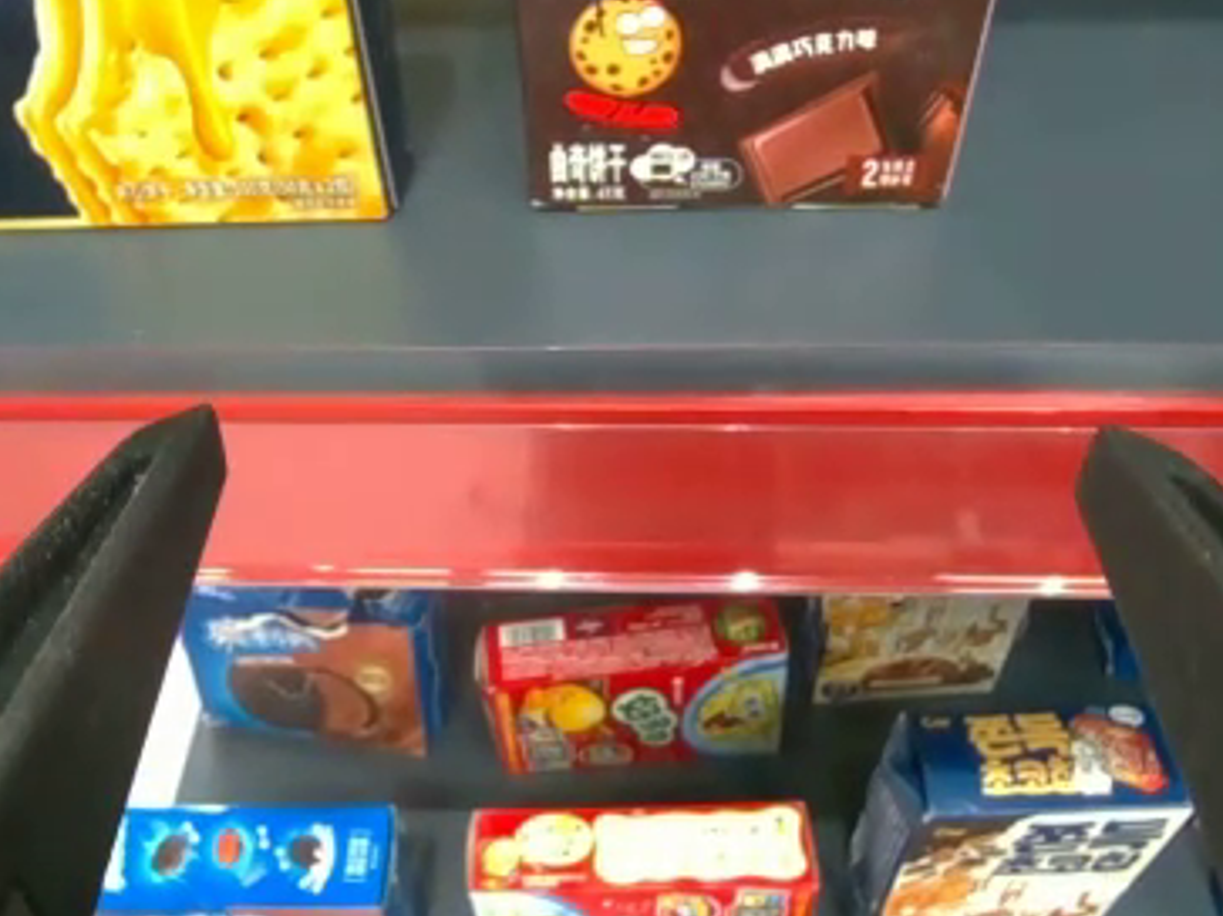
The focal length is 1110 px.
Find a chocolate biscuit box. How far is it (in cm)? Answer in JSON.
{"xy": [753, 31], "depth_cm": 19.9}
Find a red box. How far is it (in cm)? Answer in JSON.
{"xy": [624, 685], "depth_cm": 50.2}
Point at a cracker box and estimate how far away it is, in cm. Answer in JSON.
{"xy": [611, 887], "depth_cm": 43.7}
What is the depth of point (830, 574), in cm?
20.8
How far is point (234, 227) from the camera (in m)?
0.238
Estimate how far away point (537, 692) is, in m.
0.503
